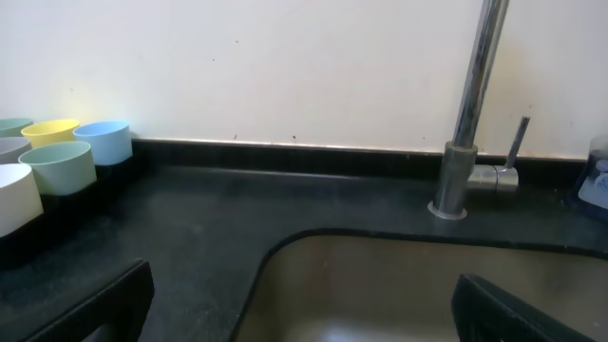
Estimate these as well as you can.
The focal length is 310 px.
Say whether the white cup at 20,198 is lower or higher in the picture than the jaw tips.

Higher.

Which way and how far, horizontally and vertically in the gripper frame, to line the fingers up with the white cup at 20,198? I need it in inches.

Left: 12.1 in, then down: 4.1 in.

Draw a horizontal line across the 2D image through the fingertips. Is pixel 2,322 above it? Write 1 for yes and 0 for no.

0.

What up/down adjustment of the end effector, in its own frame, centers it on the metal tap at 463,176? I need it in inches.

Down: 4.1 in.

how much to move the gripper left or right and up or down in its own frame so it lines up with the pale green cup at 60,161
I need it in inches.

Left: 11.8 in, then down: 3.5 in.

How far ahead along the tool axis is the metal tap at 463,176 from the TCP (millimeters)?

Approx. 265 mm.

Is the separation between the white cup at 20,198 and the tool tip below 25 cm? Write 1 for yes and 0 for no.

0

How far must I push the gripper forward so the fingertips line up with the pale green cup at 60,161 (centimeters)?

Approx. 26.1 cm.

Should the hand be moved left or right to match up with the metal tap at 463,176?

Right.

